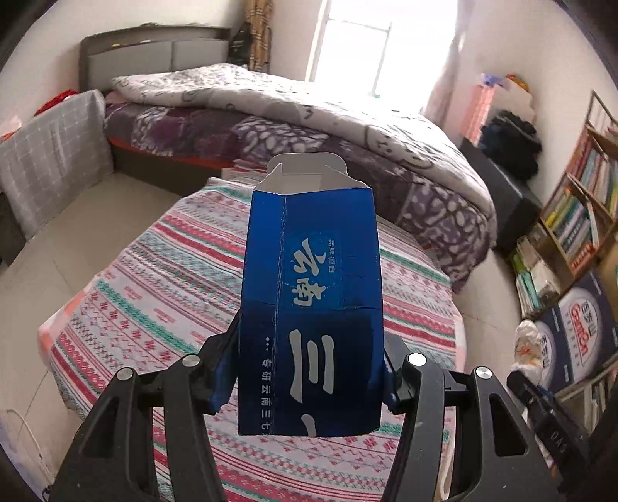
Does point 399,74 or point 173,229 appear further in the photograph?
point 399,74

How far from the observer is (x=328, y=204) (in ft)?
0.327

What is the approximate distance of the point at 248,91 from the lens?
0.663 m

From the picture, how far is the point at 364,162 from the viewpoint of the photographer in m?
0.560

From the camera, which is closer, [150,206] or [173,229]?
[173,229]

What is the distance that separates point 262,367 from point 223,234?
36.8 cm

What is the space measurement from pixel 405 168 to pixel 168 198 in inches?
35.95

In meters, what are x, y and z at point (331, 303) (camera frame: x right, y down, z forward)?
(0.010, 0.018, 0.089)

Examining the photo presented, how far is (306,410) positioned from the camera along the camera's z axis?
76 mm

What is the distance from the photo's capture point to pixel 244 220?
444 millimetres

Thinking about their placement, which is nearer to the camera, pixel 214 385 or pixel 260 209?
pixel 214 385

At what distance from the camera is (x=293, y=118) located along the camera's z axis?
63.3cm

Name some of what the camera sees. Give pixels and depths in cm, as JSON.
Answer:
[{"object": "striped counter", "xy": [162, 278], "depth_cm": 32.7}]

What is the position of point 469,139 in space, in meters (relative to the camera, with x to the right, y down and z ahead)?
(1.502, -1.053, 1.582)

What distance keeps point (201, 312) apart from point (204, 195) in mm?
272

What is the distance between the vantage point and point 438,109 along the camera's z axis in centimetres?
171.7

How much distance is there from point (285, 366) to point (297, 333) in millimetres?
14

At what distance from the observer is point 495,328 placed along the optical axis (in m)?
0.699
